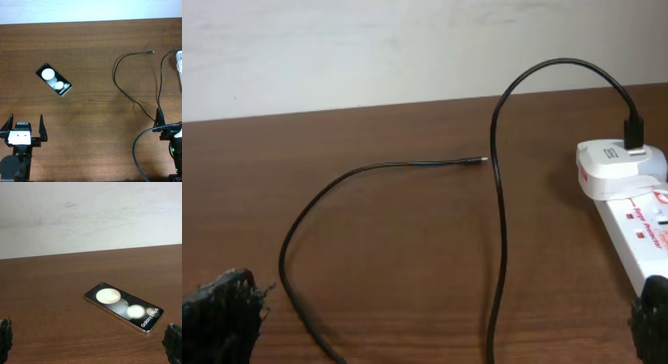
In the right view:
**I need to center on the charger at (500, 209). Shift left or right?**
right

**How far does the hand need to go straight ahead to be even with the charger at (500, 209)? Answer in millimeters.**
253 mm

